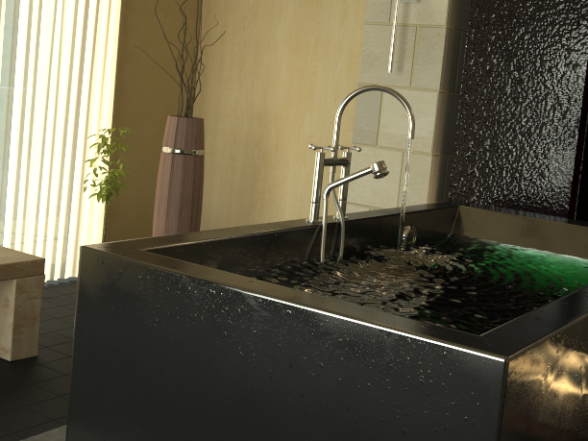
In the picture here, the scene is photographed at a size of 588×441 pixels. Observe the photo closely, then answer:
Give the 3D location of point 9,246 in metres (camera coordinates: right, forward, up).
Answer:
(-1.45, 4.43, -0.13)

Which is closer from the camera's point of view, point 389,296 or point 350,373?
point 350,373

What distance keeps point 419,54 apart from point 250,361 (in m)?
2.68

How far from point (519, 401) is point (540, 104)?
2.53 m

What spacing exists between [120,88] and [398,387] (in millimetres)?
3678

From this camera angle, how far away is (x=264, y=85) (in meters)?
5.07

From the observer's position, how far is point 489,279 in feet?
8.85

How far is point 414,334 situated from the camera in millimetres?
1542

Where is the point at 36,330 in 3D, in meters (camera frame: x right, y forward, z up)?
(-1.03, 3.49, -0.44)

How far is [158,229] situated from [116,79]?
1.03 metres

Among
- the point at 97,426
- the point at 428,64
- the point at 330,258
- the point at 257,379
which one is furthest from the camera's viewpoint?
the point at 428,64

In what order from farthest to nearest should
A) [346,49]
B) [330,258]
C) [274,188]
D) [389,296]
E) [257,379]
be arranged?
[274,188] > [346,49] > [330,258] > [389,296] > [257,379]

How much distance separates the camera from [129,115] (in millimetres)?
4977

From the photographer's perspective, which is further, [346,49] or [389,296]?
[346,49]

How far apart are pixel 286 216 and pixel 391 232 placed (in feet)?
6.43

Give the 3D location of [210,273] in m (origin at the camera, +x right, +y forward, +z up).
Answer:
(-0.18, 1.88, -0.11)

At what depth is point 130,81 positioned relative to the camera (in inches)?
194

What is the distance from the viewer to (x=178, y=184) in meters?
4.30

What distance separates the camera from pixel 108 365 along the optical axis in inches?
79.1

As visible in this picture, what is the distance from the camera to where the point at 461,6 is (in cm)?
412

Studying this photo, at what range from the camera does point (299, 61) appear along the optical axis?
491 cm

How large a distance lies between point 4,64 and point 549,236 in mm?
2711

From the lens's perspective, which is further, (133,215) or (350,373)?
(133,215)
